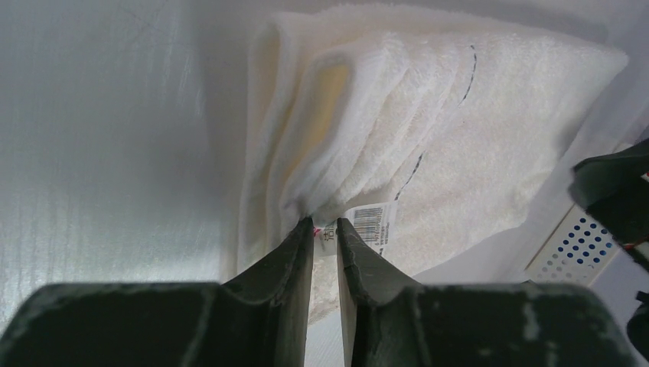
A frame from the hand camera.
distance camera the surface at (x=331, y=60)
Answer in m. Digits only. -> 0.114
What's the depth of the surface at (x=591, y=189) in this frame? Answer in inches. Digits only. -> 10.4
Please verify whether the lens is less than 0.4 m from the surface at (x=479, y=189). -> Yes
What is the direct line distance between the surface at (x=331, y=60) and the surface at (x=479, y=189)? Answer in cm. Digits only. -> 18.0
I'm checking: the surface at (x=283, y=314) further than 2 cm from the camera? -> Yes
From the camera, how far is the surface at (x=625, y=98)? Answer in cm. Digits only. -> 39.6
